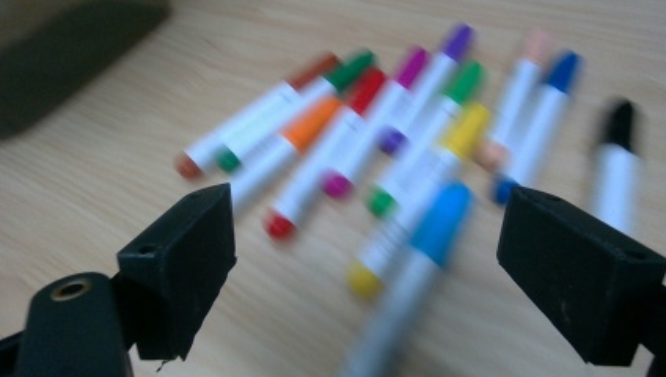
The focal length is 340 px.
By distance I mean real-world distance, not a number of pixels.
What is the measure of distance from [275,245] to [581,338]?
0.132 m

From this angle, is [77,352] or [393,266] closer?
[77,352]

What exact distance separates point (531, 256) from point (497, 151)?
4.58 inches

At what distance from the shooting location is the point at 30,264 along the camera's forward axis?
0.586ft

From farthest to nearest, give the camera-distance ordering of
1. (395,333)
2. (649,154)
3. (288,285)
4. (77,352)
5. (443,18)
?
(443,18) → (649,154) → (288,285) → (395,333) → (77,352)

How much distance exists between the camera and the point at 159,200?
0.648ft

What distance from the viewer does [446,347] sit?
14.1 cm

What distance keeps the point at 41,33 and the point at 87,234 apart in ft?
0.870

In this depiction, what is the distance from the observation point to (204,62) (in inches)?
10.93

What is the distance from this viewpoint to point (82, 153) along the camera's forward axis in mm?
225

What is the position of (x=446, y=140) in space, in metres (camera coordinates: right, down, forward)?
(0.063, -0.026, 0.189)

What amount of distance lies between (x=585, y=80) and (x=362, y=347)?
0.764ft

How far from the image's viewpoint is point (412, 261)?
0.489 feet

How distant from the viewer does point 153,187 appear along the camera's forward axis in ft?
0.668

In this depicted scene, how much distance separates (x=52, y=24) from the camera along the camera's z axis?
1.102 feet

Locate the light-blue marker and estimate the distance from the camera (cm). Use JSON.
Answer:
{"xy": [424, 242], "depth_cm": 15.4}

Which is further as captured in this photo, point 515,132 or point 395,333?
point 515,132

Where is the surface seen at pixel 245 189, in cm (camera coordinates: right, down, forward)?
(-4.7, 0.1, 18.4)
